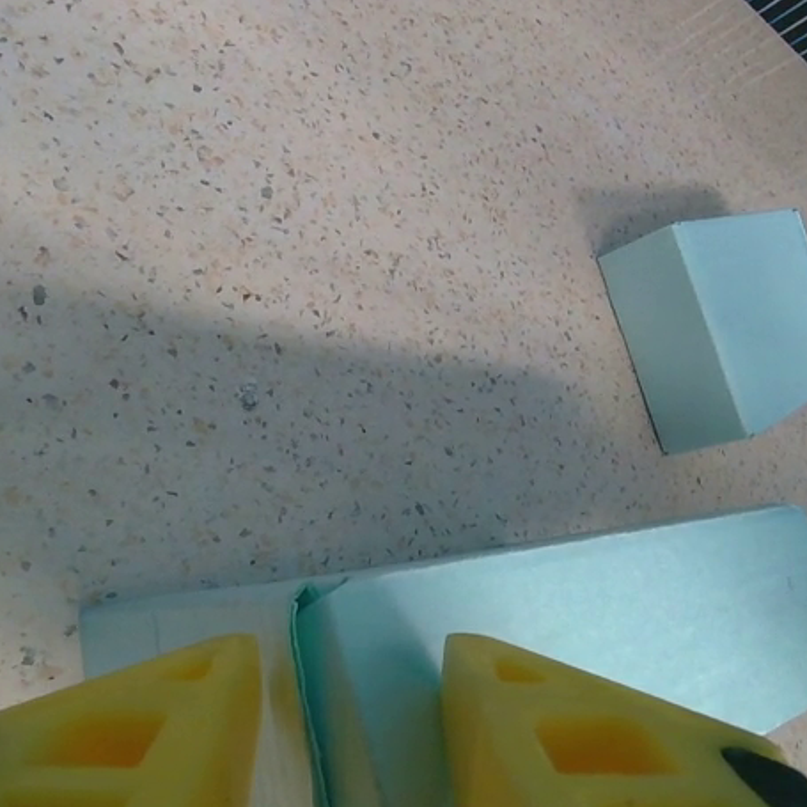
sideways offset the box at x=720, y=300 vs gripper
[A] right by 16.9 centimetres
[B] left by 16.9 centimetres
[A]

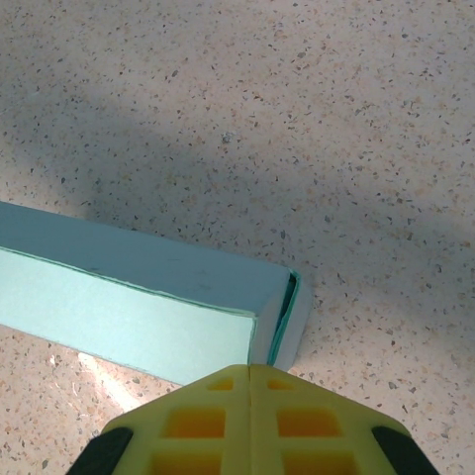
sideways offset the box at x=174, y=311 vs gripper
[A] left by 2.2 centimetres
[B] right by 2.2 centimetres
[A]

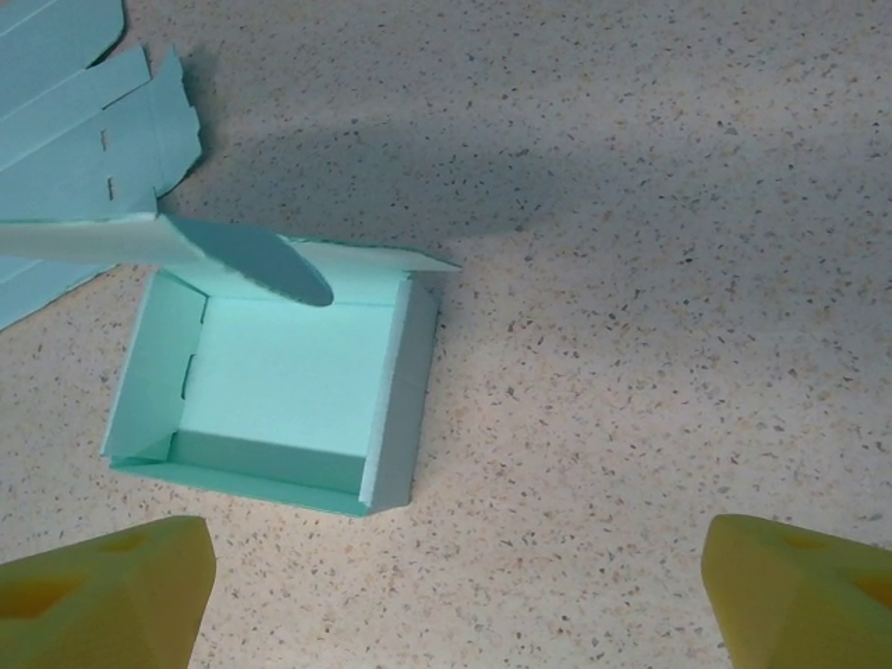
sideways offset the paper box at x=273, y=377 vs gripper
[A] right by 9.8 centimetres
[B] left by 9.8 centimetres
[B]

